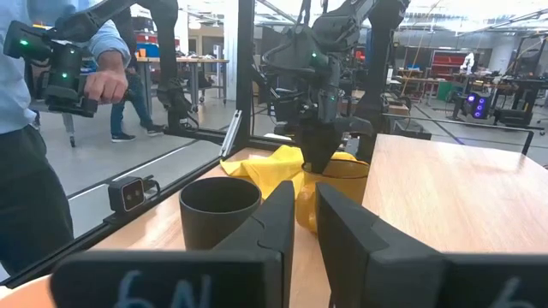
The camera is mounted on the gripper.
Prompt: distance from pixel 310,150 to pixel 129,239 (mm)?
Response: Looks like 305 millimeters.

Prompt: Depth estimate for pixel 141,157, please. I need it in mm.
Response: The camera is 3298 millimeters from pixel 141,157.

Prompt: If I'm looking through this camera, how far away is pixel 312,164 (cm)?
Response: Estimated at 47.5 centimeters.

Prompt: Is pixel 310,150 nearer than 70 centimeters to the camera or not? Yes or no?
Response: Yes.

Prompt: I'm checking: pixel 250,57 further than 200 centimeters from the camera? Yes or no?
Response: No.

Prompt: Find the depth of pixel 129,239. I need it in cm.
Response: Looks like 39.7 centimeters.

